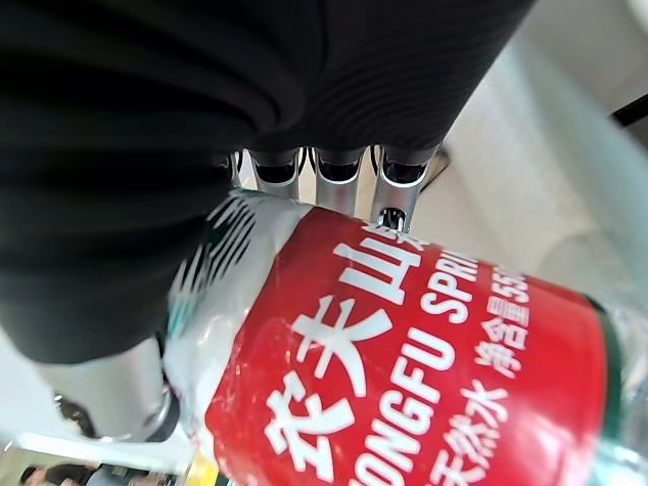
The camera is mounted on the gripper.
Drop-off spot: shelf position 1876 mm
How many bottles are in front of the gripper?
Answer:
There is one bottle.
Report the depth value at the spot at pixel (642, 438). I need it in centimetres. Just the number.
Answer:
6.1
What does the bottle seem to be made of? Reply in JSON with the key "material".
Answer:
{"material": "clear plastic"}
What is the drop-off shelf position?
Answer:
1876 mm
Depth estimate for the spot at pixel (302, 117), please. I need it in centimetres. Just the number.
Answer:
6.7
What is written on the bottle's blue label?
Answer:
The label is red, and reads "Nongfu Spring".
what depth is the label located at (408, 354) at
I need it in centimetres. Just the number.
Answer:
6.9
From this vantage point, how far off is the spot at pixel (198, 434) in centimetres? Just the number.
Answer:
7.2
